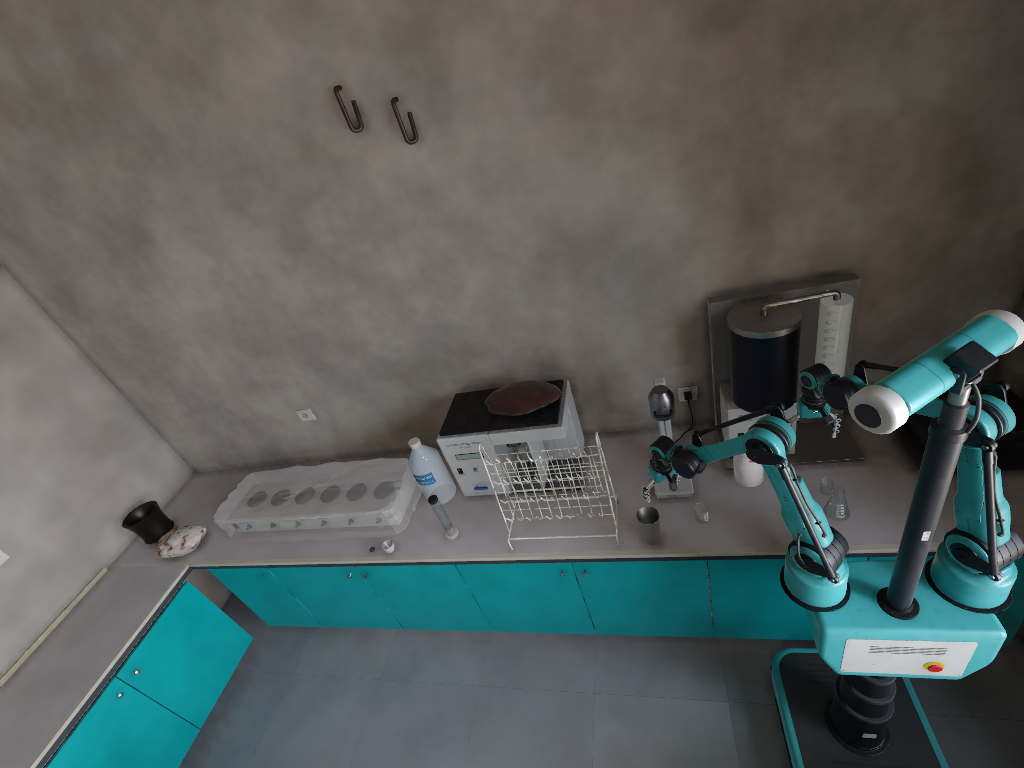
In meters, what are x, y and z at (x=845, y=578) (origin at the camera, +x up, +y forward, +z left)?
(-0.514, 1.266, -0.881)

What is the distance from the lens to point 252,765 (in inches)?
98.37

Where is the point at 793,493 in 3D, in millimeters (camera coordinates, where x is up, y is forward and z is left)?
(-258, 1128, -663)

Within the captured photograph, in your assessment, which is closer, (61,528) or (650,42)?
(650,42)

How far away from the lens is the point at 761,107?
5.108 ft

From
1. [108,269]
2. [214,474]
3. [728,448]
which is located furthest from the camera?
[214,474]

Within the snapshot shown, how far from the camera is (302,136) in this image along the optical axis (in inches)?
72.91

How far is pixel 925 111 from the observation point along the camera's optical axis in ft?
4.902

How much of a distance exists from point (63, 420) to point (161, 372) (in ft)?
1.785

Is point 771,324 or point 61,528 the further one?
point 61,528

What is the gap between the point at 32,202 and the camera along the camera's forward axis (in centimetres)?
223.5

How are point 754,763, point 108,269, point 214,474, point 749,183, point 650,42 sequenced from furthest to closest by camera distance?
point 214,474
point 108,269
point 754,763
point 749,183
point 650,42

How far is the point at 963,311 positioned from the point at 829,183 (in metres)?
0.781

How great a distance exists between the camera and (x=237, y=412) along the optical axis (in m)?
2.896

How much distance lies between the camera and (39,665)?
2.323 meters

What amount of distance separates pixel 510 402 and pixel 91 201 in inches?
83.19

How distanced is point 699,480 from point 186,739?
2943 millimetres

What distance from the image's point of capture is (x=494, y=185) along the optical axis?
6.051ft

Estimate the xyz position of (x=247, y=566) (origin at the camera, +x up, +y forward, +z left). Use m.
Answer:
(-0.954, 2.505, 1.382)

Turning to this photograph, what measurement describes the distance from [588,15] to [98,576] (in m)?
3.623

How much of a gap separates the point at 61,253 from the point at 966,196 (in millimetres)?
3851

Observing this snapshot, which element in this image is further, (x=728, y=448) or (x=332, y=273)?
(x=332, y=273)

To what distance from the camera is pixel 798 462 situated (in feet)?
6.599
